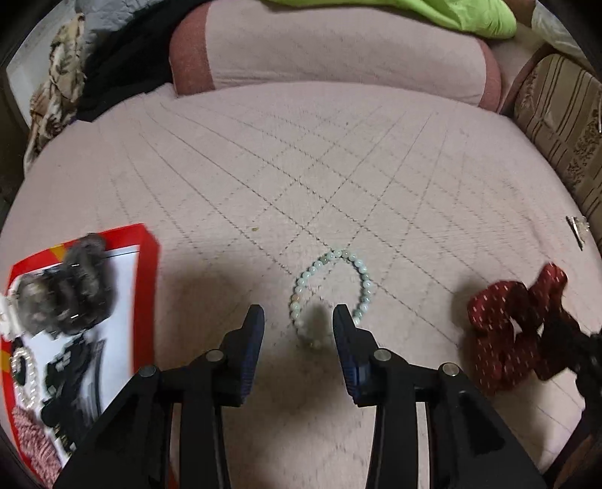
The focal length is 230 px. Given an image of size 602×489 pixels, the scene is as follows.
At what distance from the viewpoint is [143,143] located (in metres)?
0.245

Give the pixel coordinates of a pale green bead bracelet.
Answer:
(331, 289)

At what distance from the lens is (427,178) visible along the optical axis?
0.672 ft

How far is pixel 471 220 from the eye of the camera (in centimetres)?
18.2

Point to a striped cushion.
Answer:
(560, 112)

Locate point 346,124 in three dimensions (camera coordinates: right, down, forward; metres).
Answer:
(0.057, -0.154, 0.246)

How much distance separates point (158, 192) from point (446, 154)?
331 millimetres

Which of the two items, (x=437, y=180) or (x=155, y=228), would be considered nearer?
(x=155, y=228)

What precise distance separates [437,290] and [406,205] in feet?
0.261

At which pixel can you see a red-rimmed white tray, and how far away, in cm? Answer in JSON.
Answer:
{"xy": [145, 301], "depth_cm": 12.6}

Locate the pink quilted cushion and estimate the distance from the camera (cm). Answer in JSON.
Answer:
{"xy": [301, 169], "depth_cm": 20.4}

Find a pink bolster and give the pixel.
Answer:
(331, 49)

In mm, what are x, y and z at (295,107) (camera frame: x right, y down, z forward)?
(-5, -195, 269)

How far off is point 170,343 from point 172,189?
0.471 feet

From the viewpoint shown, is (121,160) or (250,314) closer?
(250,314)

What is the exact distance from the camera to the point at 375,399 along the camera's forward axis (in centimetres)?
6.6

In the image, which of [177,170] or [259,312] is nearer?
[259,312]

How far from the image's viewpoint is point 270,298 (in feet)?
0.482

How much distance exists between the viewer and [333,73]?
346 mm

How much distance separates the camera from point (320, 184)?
0.195 metres

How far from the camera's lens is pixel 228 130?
0.791 ft

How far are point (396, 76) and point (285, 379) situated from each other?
0.525m
